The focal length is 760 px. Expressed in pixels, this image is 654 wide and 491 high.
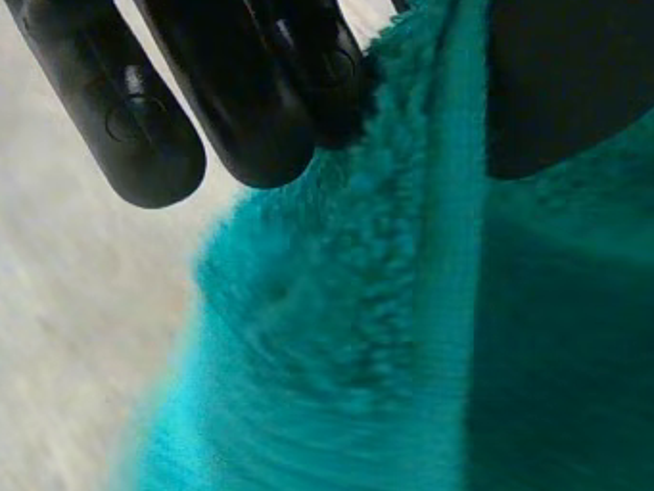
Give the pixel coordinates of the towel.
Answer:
[601, 401]

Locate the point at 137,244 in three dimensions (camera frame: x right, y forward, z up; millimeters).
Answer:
(-176, 711, 2)

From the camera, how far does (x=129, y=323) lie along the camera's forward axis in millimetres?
684

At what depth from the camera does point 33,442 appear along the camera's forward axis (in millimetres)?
681

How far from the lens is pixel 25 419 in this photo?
692 millimetres

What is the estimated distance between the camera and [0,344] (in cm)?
72.9

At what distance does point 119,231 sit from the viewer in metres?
0.723

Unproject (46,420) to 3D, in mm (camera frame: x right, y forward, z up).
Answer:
(-247, 684, -154)

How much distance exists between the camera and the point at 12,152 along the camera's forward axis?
31.67 inches

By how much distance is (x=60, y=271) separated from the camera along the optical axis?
73.3 cm

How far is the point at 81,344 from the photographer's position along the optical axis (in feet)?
2.287
